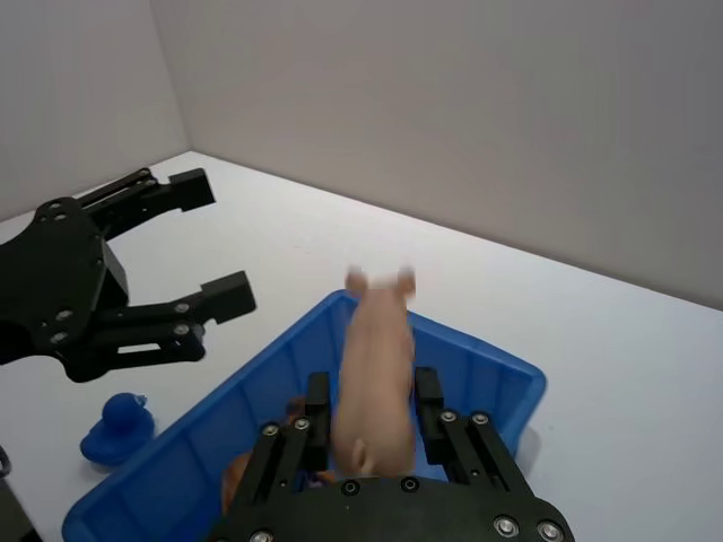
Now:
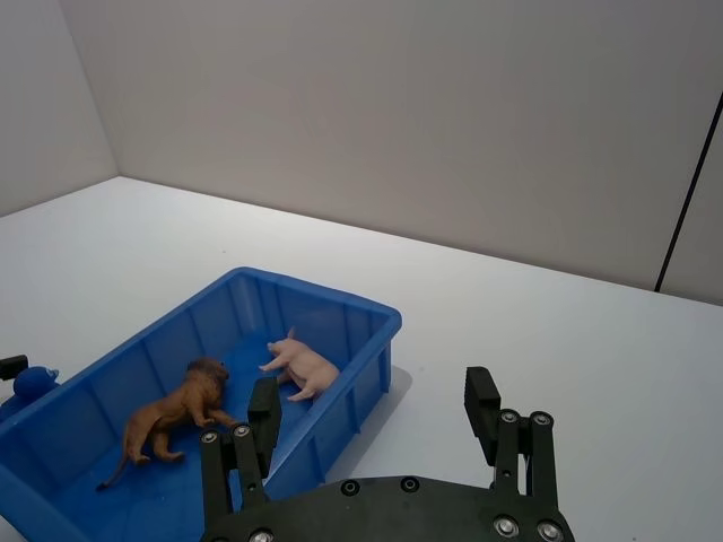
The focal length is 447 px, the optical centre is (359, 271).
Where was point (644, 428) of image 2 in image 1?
out of view
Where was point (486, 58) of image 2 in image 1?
[656, 45]
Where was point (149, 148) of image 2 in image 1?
[223, 124]
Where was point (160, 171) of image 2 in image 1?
[233, 149]
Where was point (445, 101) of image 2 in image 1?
[587, 96]
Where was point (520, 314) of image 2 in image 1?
[663, 362]
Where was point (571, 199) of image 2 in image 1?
out of view
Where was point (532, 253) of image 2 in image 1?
[670, 281]
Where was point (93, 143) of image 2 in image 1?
[165, 117]
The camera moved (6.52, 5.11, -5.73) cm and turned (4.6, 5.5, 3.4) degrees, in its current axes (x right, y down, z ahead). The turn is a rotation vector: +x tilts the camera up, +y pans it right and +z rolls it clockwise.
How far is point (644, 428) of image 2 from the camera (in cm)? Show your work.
Same point in image 1: out of view, so can't triangulate
Depth ≈ 32.8 cm
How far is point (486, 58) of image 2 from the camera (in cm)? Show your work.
Same point in image 1: (656, 45)
Lens distortion: small
With the camera's turn undone = (656, 45) rotated by (-4.6, -5.5, -3.4) degrees = (577, 85)
Disparity in x = 577 - 486 = 91 px
Pixels from centre = 577 - 359 = 218 px
Depth = (focal length * move right - pixels from centre * move ahead) / disparity = (447 * 6.52 - 218 * (-5.73)) / 91 = (2914.44 - (-1249.14)) / 91 = 4163.58 / 91 = 45.8 cm
